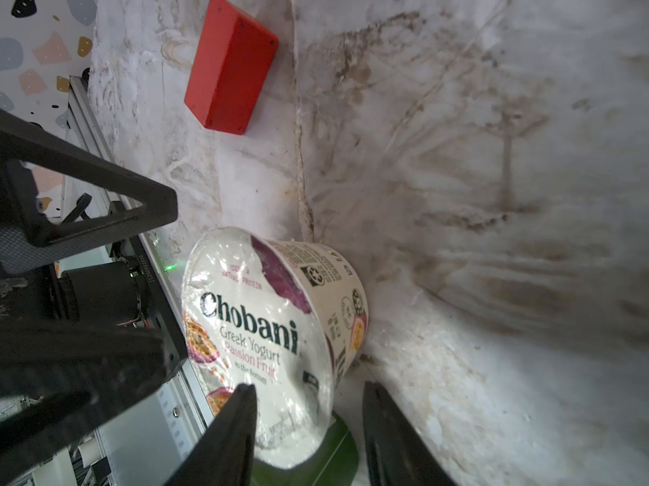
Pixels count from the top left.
1. Estimate the camera's range to the point at <398, 315>. I need it in centimeters.
~13.4 centimeters.
2. Estimate the camera's range to the point at <571, 108>. I need it in centimeters.
~9.2 centimeters.
3. What's the 3D distance the point at <542, 432> to the point at <420, 152> (centimeters)?
~11.2 centimeters.
4. Now determine: the point at <138, 61> or the point at <542, 432>, which is farther from the camera?
The point at <138, 61>.
5. Report the depth value at the point at <276, 428>. I need it in centimeters.
~11.1 centimeters.
6. camera to the point at <401, 221> distance pls
I need it in centimeters.
~12.8 centimeters.
7. How far back from the lens is the point at <420, 152> (centimeters)?
~12.0 centimeters.
